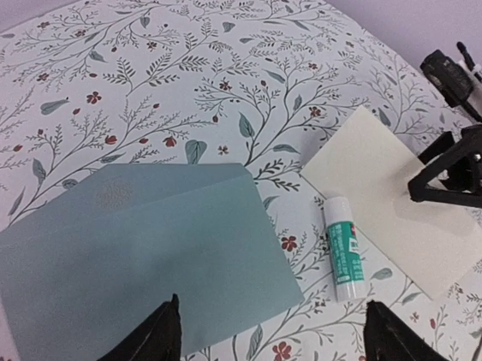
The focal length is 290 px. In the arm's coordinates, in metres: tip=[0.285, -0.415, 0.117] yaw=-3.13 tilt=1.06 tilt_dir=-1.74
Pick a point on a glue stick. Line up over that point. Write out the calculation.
Glue stick: at (351, 287)
Going straight down, the gripper lands at: (224, 328)
Offset right in the image ≈ 0.092 m
Offset up in the image ≈ 0.031 m
Image right, in the arm's axes = (cos(yaw), sin(yaw)) = (cos(-3.13), sin(-3.13)) = (-1.000, -0.012)
Image up, in the arm's axes = (-sin(yaw), cos(yaw)) = (0.012, -1.000)
Move = offset right × image right + offset up × image up = 0.092 × (-1.000, -0.012) + 0.031 × (0.012, -1.000) = (-0.092, -0.032) m
Target = tip + move = (0.285, -0.415) + (-0.092, -0.032) = (0.193, -0.447) m
Length of the move = √((-0.092)² + (-0.032)²) = 0.097 m
Already lined up (within 0.02 m)? 0.097 ≥ 0.02, so no
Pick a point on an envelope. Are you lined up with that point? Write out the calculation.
Envelope: at (141, 233)
Going straight down, the gripper lands at: (224, 328)
Offset right in the image ≈ -0.066 m
Offset up in the image ≈ 0.060 m
Image right, in the arm's axes = (cos(yaw), sin(yaw)) = (cos(-3.13), sin(-3.13)) = (-1.000, -0.012)
Image up, in the arm's axes = (-sin(yaw), cos(yaw)) = (0.012, -1.000)
Move = offset right × image right + offset up × image up = -0.066 × (-1.000, -0.012) + 0.060 × (0.012, -1.000) = (0.067, -0.059) m
Target = tip + move = (0.285, -0.415) + (0.067, -0.059) = (0.352, -0.474) m
Length of the move = √(0.067² + (-0.059)²) = 0.089 m
Lined up (within 0.02 m)? 0.089 ≥ 0.02, so no
